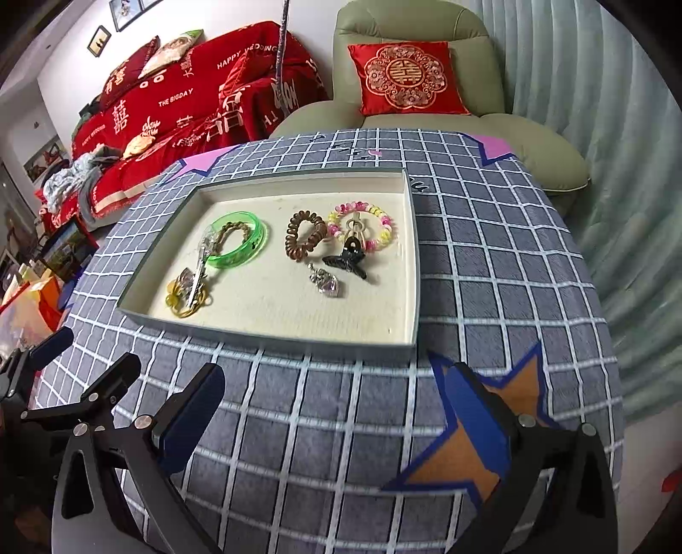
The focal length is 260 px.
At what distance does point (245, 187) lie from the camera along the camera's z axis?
0.32 meters

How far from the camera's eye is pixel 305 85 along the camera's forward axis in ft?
3.44

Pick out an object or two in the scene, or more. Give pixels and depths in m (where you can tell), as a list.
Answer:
- green bangle (239, 241)
- shallow cream tray (273, 337): 0.168 m
- brown coil tie (305, 235)
- pink-yellow bead bracelet (362, 224)
- silver heart charm (326, 281): 0.223 m

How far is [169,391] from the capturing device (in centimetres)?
18.8

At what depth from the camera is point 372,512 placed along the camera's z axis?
123mm

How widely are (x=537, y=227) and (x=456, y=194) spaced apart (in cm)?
11.2

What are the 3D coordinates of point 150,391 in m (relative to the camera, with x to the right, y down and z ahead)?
(-0.172, 0.094, 0.189)

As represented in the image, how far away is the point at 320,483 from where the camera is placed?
0.14 m

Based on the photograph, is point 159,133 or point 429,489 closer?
point 429,489

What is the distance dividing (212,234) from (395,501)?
0.31 m

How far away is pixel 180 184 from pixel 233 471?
49.8 centimetres

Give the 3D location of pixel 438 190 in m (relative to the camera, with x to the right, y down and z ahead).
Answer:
(0.130, -0.126, 0.292)

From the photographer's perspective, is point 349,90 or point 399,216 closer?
point 399,216

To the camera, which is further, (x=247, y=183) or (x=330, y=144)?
(x=330, y=144)

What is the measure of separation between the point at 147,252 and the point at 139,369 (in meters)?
0.18

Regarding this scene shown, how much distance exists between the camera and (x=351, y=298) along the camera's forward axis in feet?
0.71

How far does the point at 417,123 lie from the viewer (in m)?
0.69

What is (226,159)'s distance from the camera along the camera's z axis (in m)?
0.45
